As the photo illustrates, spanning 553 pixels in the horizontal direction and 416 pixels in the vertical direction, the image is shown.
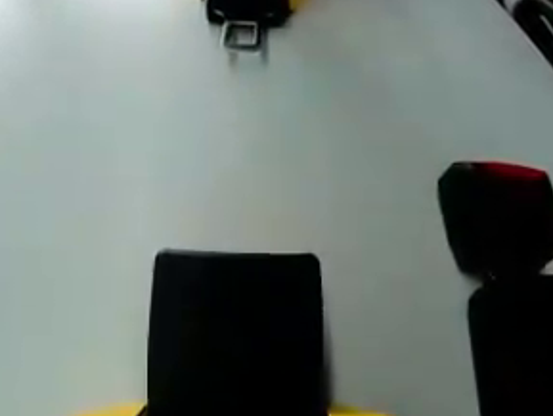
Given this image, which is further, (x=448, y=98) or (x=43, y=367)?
(x=448, y=98)

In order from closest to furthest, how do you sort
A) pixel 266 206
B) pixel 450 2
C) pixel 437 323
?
1. pixel 437 323
2. pixel 266 206
3. pixel 450 2

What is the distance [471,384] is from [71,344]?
5.98 inches

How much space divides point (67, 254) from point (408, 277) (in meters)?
0.137

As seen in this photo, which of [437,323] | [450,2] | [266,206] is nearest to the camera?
[437,323]

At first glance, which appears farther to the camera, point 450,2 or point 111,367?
point 450,2

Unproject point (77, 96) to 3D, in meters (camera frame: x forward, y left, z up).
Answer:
(0.193, 0.106, 0.061)

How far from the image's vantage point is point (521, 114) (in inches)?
8.71

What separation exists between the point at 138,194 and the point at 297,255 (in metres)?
0.082

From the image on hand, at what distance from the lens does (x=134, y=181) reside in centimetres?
16.8

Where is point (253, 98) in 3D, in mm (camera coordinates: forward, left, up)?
(200, 11, 55)

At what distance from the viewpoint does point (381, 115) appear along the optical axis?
20.2 centimetres

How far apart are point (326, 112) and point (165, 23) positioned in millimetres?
122

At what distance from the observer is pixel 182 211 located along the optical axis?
0.162 m

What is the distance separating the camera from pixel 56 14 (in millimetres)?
240

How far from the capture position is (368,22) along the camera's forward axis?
0.252m

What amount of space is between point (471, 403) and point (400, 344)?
0.128ft

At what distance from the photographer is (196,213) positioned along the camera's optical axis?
16.2 cm

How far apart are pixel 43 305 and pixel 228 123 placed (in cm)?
11.7

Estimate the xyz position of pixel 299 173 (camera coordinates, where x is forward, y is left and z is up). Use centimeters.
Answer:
(17.7, -1.0, 1.5)

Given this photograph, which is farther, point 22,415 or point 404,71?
point 404,71

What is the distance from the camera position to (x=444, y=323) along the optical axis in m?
0.147

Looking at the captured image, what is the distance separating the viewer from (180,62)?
0.213 metres
